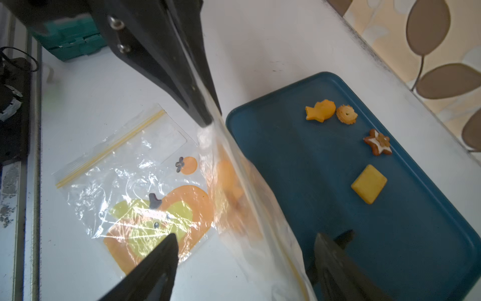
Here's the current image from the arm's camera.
(1) If the gripper moved a little to the left in this view, would it get closer to the orange cookie at pixel (346, 114)?
A) yes
B) no
Solution: B) no
(2) Which way should the camera turn, left or right, for the yellow rectangular embossed cookie at pixel (368, 185) to still be visible after whatever is at the centre of the current view has left the frame?
A) right
B) left
Solution: A) right
